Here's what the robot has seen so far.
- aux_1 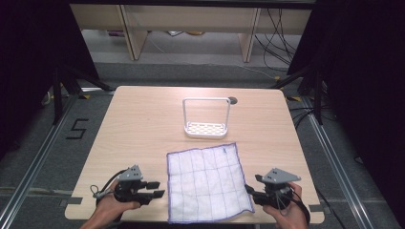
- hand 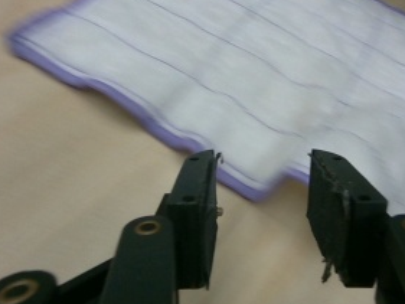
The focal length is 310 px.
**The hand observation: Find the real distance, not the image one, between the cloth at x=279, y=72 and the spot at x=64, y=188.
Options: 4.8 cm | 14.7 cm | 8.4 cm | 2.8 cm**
14.7 cm

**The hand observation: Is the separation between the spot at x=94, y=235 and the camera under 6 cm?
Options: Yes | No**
No

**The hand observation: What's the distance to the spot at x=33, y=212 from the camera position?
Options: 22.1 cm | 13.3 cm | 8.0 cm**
13.3 cm

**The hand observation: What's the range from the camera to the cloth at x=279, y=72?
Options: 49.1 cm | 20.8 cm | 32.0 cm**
20.8 cm

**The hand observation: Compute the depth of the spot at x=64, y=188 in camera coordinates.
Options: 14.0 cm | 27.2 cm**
14.0 cm

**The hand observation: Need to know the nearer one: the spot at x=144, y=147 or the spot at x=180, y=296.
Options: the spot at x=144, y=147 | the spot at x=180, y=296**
the spot at x=180, y=296

